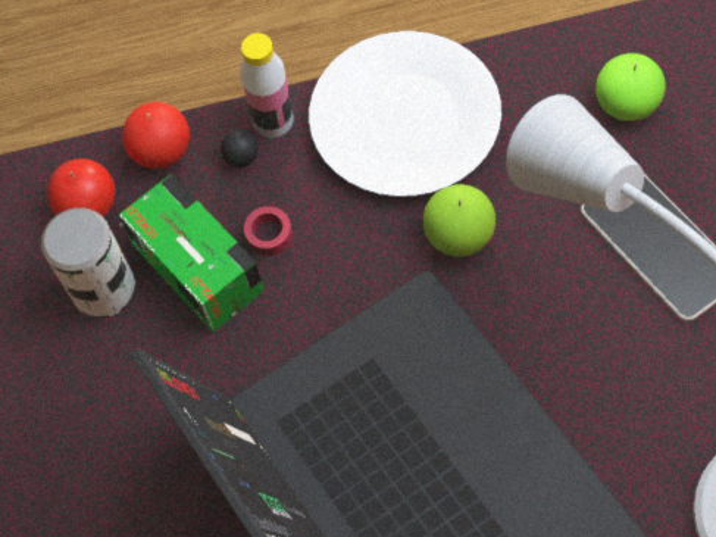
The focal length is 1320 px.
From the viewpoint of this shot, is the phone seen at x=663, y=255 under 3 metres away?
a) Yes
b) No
a
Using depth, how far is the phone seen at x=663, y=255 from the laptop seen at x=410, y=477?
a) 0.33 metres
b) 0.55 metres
a
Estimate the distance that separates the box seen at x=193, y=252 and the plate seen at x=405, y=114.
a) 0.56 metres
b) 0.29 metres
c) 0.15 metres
b
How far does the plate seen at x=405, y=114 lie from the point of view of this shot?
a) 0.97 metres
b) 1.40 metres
b
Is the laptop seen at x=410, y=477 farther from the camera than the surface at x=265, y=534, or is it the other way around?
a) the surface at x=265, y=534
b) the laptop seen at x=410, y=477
b
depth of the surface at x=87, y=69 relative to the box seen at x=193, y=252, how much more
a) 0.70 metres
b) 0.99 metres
b
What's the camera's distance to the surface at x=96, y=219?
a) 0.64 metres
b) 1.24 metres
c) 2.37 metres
b
